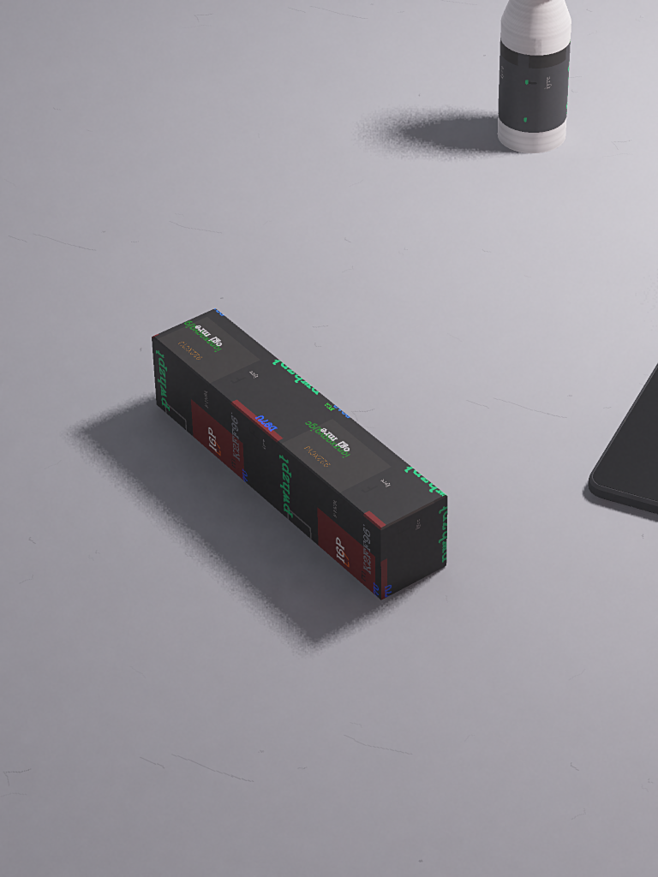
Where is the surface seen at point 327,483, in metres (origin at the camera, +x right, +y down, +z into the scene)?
(-0.001, 0.022, 1.288)

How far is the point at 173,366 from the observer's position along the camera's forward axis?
1.377 meters

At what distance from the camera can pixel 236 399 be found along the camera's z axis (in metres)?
1.340

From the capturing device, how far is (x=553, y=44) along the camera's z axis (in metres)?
1.556

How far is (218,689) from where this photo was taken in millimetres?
1244

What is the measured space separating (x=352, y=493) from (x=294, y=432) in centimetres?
5.7

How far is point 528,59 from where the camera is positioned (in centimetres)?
156.1

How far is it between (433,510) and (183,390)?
173 mm

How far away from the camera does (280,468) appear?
52.04 inches

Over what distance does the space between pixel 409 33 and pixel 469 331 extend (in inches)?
12.93

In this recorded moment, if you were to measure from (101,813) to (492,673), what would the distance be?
202 millimetres

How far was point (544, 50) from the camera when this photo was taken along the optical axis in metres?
1.557

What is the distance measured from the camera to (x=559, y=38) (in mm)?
1557

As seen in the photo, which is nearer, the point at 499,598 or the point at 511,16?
the point at 499,598

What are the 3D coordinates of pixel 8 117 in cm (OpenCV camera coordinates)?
(-20.2, -20.2, 164.4)

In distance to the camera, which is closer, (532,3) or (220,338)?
(220,338)

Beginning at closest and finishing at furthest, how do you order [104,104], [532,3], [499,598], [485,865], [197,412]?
[485,865] → [499,598] → [197,412] → [532,3] → [104,104]
